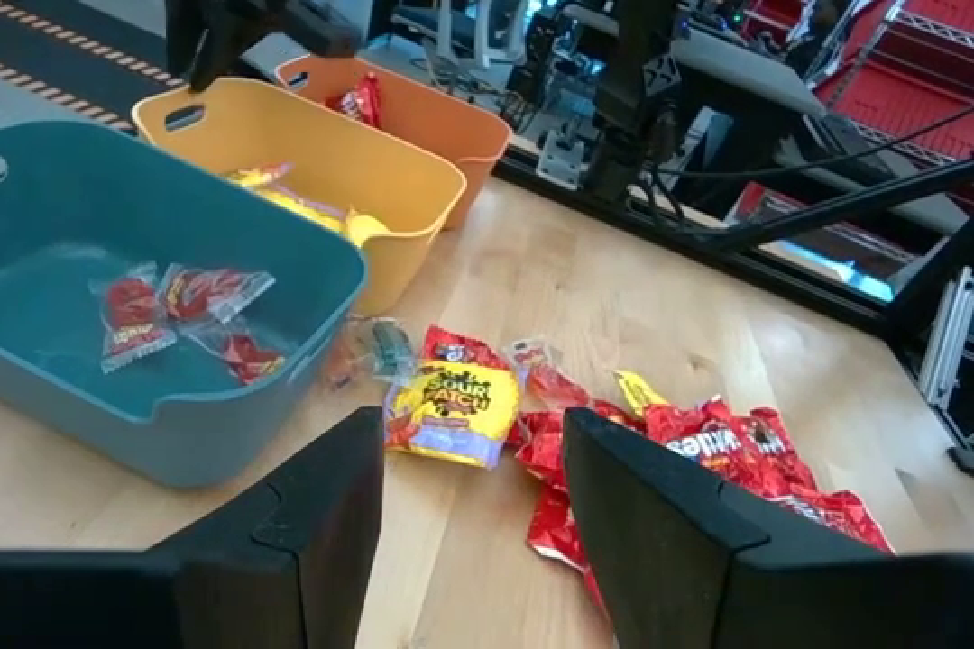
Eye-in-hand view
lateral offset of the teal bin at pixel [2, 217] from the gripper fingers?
Left: 24.1 cm.
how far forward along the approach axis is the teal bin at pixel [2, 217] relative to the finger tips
21.6 cm.
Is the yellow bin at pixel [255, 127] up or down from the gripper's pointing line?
Up.
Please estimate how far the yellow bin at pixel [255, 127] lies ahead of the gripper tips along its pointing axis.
38.8 cm.
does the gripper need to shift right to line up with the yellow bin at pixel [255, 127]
No.
